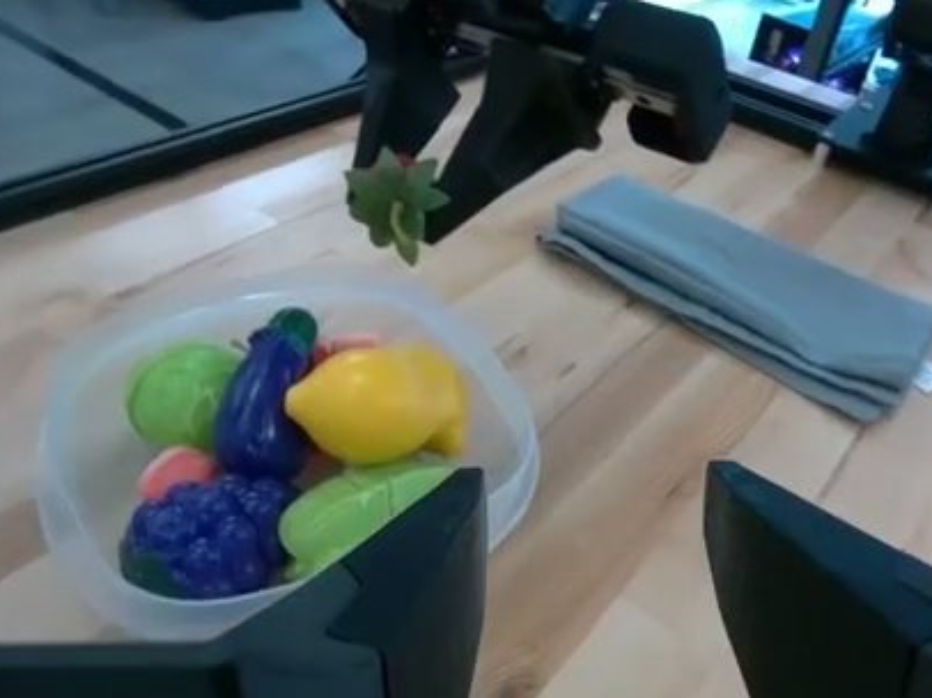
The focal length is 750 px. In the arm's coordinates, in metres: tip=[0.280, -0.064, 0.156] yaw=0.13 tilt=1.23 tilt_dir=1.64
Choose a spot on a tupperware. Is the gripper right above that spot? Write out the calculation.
Tupperware: at (515, 464)
Spot straight below the gripper: below the image
Gap right in the image ≈ 0.008 m
Gap up in the image ≈ 0.123 m
Image right, in the arm's axes = (cos(yaw), sin(yaw)) = (cos(0.13), sin(0.13)) = (0.992, 0.130)
Image up, in the arm's axes = (-sin(yaw), cos(yaw)) = (-0.130, 0.992)
Move = gap right × image right + gap up × image up = 0.008 × (0.992, 0.130) + 0.123 × (-0.130, 0.992) = (-0.008, 0.123) m
Goal = tip + move = (0.280, -0.064) + (-0.008, 0.123) = (0.272, 0.059) m
Distance to move = √((-0.008)² + 0.123²) = 0.123 m
Lined up (within 0.02 m)? 0.123 ≥ 0.02, so no
